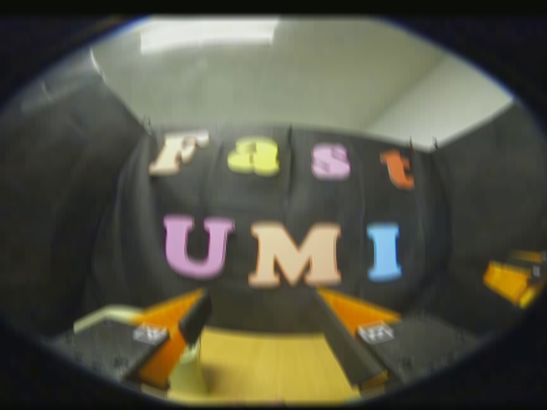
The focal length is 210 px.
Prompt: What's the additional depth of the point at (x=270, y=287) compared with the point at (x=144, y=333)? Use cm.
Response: approximately 60.2 cm

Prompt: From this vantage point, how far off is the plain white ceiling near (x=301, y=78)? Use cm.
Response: approximately 175.6 cm

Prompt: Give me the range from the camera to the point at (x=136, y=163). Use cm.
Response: approximately 85.9 cm

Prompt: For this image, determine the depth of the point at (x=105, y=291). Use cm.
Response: approximately 62.5 cm

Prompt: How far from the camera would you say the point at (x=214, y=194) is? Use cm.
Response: approximately 78.4 cm

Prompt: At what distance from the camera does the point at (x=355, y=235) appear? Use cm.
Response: approximately 71.8 cm

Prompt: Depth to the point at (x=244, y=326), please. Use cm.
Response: approximately 64.2 cm

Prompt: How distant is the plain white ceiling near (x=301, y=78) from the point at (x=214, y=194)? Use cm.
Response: approximately 189.5 cm

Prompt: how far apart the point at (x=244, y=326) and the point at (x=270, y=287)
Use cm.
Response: approximately 23.0 cm

